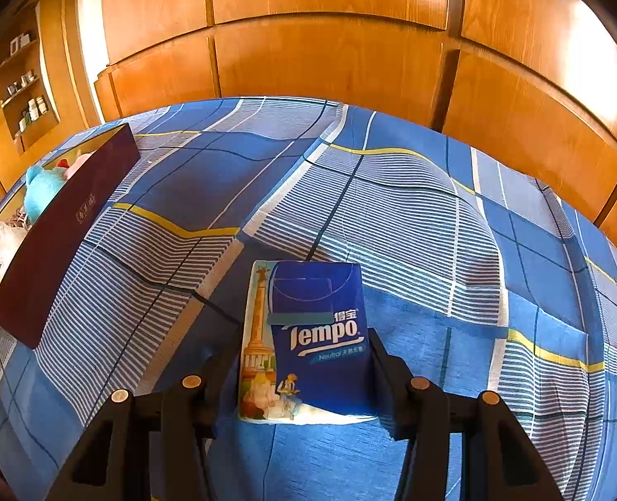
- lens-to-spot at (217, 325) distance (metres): 0.121
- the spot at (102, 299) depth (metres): 0.127
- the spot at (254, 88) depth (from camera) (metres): 0.364
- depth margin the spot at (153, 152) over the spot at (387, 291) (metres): 0.121
